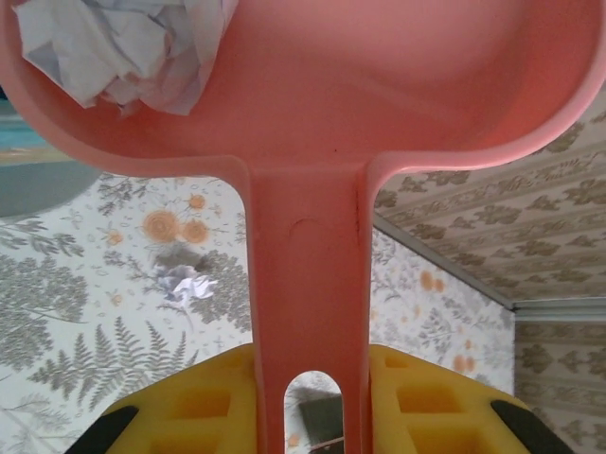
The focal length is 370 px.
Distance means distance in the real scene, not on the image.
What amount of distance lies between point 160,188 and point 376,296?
382 millimetres

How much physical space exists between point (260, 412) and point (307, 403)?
0.478 m

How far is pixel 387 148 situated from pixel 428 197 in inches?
20.96

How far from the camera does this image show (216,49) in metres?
0.106

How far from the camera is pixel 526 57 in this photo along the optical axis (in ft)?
0.319

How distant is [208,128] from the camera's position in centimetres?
10.7

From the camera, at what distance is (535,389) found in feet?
2.768

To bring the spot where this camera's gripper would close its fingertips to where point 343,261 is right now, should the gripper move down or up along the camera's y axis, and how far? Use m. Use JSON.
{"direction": "up", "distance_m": 0.028}

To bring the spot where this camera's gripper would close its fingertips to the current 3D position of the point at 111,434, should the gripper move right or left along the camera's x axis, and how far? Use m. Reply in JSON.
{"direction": "left", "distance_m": 0.034}

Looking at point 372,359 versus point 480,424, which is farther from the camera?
point 372,359

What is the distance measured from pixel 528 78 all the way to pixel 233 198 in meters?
0.435

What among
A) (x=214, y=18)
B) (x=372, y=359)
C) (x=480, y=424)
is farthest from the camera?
(x=214, y=18)

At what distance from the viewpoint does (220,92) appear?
108mm

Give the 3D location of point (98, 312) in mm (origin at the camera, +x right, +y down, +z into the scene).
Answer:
(-216, 89, 381)

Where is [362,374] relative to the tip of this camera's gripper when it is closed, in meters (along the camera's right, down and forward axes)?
(0.009, -0.005, -0.019)

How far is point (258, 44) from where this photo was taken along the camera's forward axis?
0.110 meters

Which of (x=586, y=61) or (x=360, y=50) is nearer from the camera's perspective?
(x=586, y=61)

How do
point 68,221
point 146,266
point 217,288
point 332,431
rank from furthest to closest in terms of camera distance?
point 332,431 > point 217,288 > point 146,266 > point 68,221

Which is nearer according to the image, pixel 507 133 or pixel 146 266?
pixel 507 133

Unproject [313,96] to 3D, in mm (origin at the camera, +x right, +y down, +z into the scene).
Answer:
(2, -39, 109)

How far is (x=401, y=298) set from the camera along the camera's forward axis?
0.659m

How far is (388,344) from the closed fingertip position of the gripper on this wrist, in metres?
0.574

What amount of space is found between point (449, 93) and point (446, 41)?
0.61 inches

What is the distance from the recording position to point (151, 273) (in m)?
0.418

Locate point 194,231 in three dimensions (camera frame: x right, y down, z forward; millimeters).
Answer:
(-139, 5, 459)

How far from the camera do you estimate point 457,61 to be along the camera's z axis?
107 mm

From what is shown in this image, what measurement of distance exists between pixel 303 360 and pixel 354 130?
0.215ft
